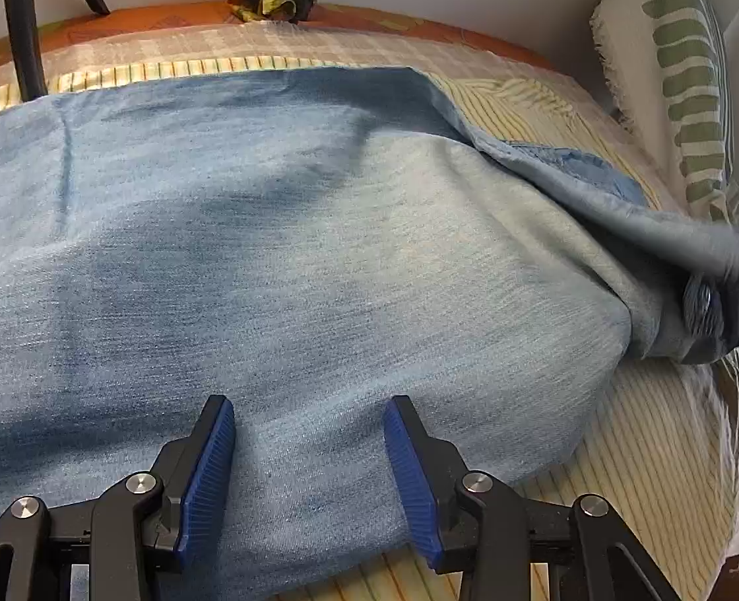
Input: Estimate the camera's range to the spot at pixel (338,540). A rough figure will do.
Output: Roughly 0.09 metres.
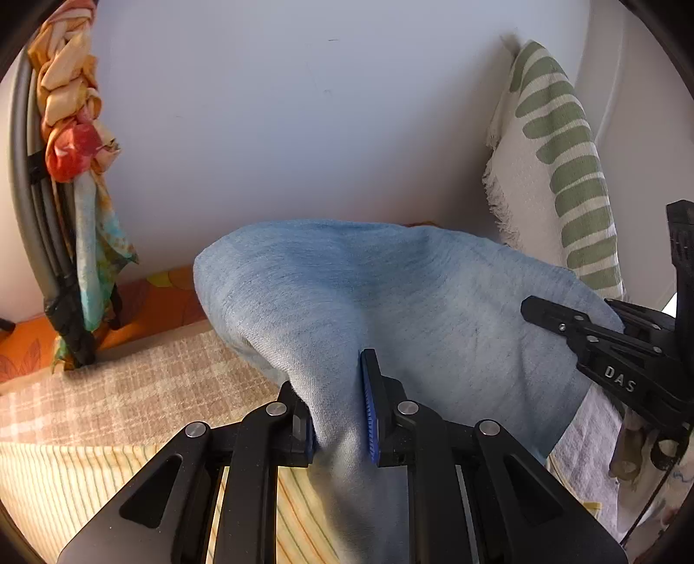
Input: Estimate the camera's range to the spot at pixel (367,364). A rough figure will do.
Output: Roughly 0.10 metres.
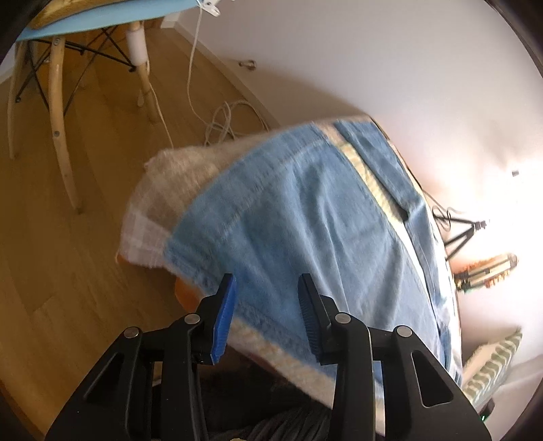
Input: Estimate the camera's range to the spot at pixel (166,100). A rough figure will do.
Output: Roughly 0.54 metres.
